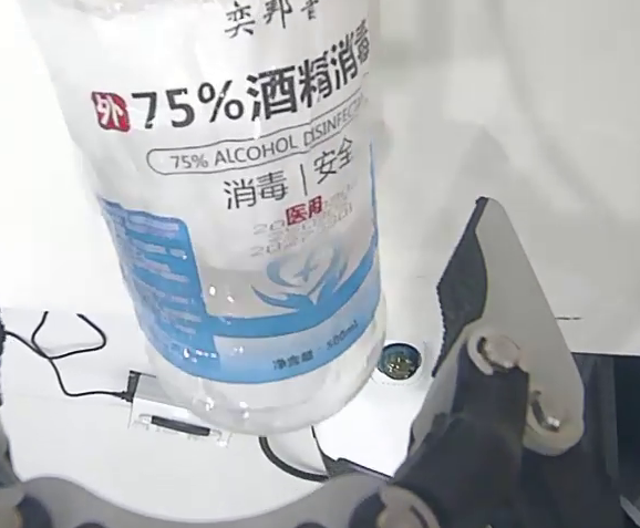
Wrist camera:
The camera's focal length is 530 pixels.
Give the depth of the spot at pixel (x=171, y=489) relative to the camera.
(A) 1545 mm (B) 738 mm
-> A
Give the depth of the spot at pixel (x=101, y=393) relative to the camera.
(A) 568 mm (B) 1895 mm (C) 1268 mm (D) 849 mm
-> C
Give the depth of the spot at pixel (x=550, y=99) relative to the camera.
(A) 274 mm (B) 150 mm
-> B
Give the depth of the spot at pixel (x=185, y=264) relative to the camera.
(A) 104 mm (B) 68 mm
-> A
Give the depth of the spot at pixel (x=332, y=236) relative to the camera.
(A) 414 mm (B) 802 mm (C) 213 mm (D) 110 mm
-> D
